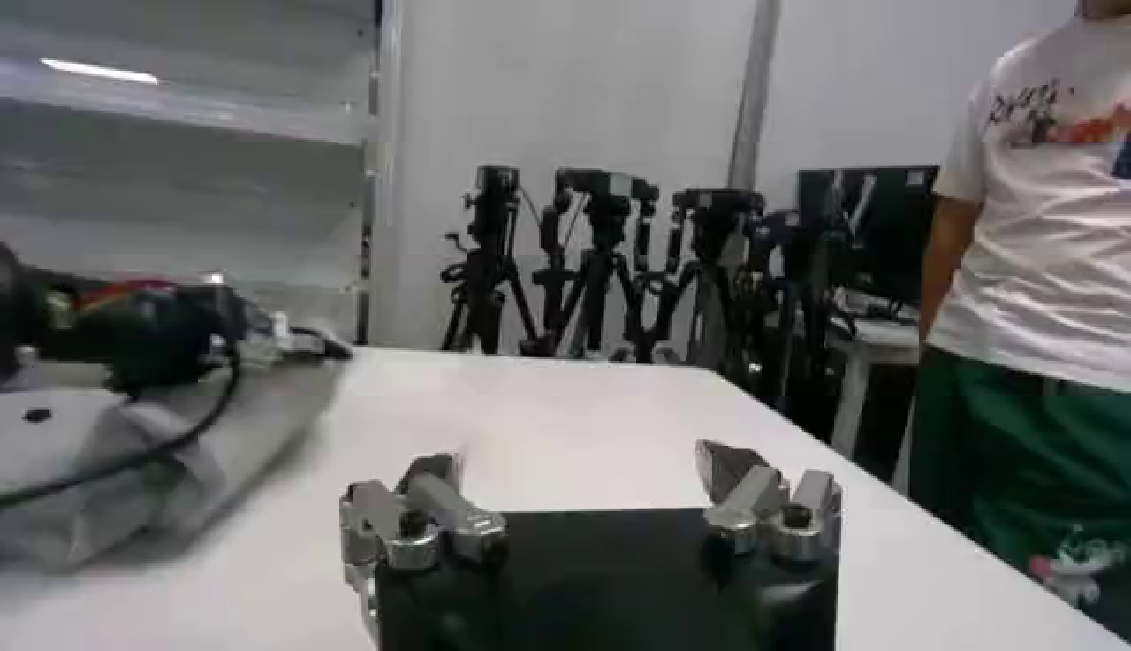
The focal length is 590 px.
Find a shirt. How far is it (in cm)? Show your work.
Location: (1034, 312)
Edges: (1029, 43), (1029, 372)
Apparent size = 372 - 43 = 329 px
Real size ≈ 48.5 cm
Depth = focal length × real size / apparent size = 590 × 48.5 / 329 = 87.0 cm
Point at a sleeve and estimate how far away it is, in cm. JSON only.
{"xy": [960, 184], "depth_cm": 95.0}
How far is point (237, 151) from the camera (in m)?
1.289
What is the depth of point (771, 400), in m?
1.443
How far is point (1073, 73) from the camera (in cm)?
78.8
